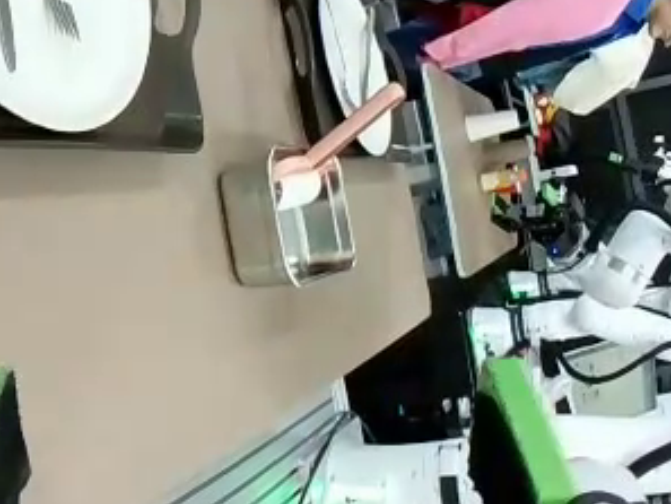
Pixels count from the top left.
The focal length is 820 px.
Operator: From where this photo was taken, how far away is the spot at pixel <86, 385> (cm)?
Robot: 50.2 centimeters, roughly.
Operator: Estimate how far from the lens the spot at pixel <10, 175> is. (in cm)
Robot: Around 46.1 centimeters.
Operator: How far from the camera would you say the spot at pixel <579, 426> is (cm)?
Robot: Around 104.6 centimeters.
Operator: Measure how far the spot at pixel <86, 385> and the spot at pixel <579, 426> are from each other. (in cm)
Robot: Just about 74.0 centimeters.
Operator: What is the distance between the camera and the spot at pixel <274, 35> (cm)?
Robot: Looks like 88.6 centimeters.
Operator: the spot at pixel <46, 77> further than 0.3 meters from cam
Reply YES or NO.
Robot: YES
